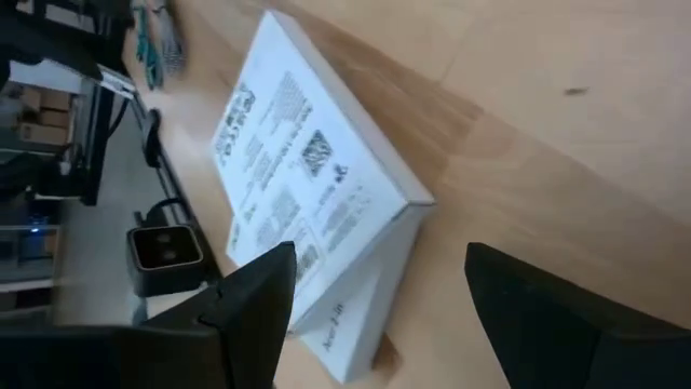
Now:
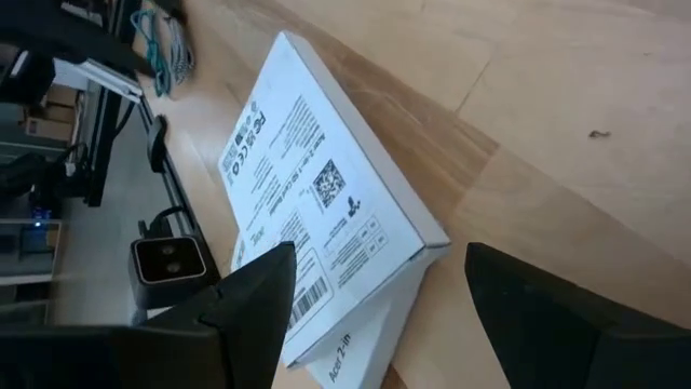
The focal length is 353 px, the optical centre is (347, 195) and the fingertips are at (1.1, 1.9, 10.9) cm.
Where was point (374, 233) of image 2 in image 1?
[361, 197]
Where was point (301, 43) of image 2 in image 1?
[288, 21]
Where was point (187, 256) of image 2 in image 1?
[183, 244]
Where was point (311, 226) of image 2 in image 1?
[302, 197]
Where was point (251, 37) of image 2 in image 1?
[240, 23]
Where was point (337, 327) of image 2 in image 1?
[328, 294]
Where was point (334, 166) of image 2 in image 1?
[321, 136]
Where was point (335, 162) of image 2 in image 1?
[322, 132]
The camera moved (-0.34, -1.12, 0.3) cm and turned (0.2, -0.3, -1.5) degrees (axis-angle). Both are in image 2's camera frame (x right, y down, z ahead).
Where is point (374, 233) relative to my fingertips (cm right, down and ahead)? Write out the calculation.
Match in image 1: (361, 197)
Lens distortion: small
With the camera's turn undone = (361, 197) rotated by (-0.2, 0.3, 1.5) degrees = (363, 199)
Shift in y = 199 - 233 = -34 px
Pixels from centre = 199 - 195 = 4 px
Depth = (focal length * move down - pixels from centre * move ahead) / shift = (353 * (-1.12) - 4 * 0.3) / (-34) = (-395.36 - 1.2) / (-34) = -396.56 / (-34) = 11.7 cm
Right of the camera = (x - centre x) * depth / focal length = (374 - 347) * 11.7 / 353 = 0.9 cm
Down from the camera = (y - centre y) * depth / focal length = (233 - 195) * 11.7 / 353 = 1.3 cm
From the fingertips = (right, down, depth) - fingertips = (0.9, 1.3, 11.7) - (1.1, 1.9, 10.9) = (-0.2, -0.6, 0.8) cm
Between the fingers? maybe
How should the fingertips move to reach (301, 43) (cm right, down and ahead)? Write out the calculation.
Match in image 1: (288, 21)
Lens distortion: small
With the camera's turn undone = (288, 21) rotated by (-0.2, 0.3, 1.5) degrees = (295, 21)
Shift in y = 21 - 43 = -22 px
Pixels from centre = 21 - 195 = -174 px
Depth = (focal length * move down - pixels from centre * move ahead) / shift = (353 * (-1.12) - (-174) * 0.3) / (-22) = (-395.36 - (-52.2)) / (-22) = -343.16 / (-22) = 15.6 cm
Right of the camera = (x - centre x) * depth / focal length = (301 - 347) * 15.6 / 353 = -2.0 cm
Down from the camera = (y - centre y) * depth / focal length = (43 - 195) * 15.6 / 353 = -6.7 cm
From the fingertips = (right, down, depth) - fingertips = (-2.0, -6.7, 15.6) - (1.1, 1.9, 10.9) = (-3.1, -8.6, 4.7) cm
Between the fingers? no
